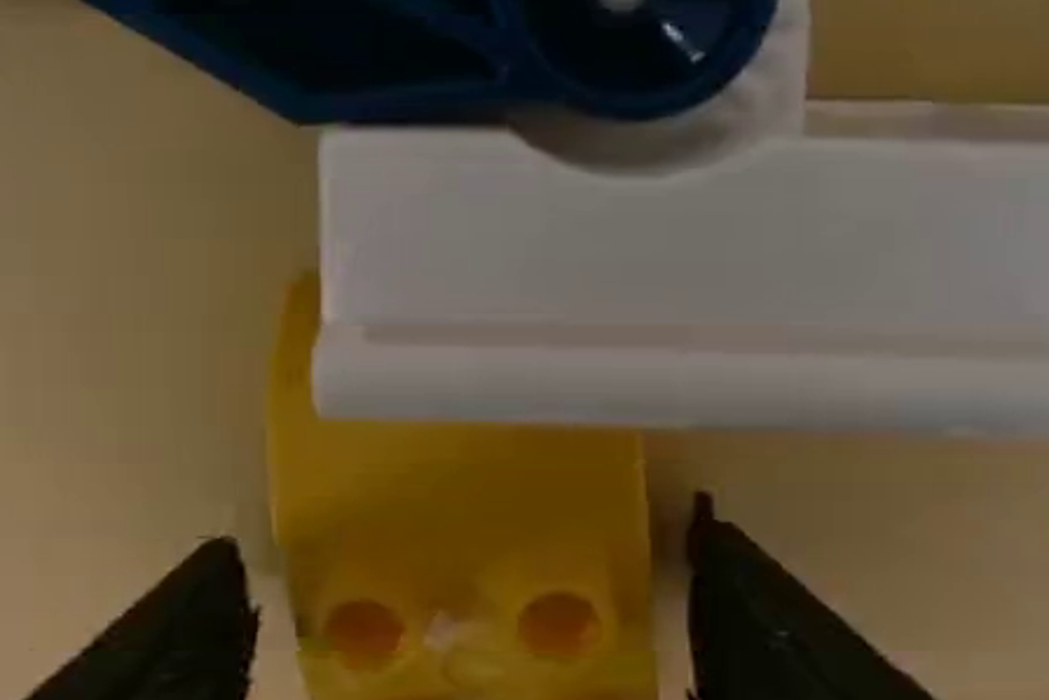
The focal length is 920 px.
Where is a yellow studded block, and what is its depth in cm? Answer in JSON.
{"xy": [469, 577], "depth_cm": 7.7}
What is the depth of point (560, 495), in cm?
7.7
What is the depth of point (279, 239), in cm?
9.2
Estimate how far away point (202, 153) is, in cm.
8.9
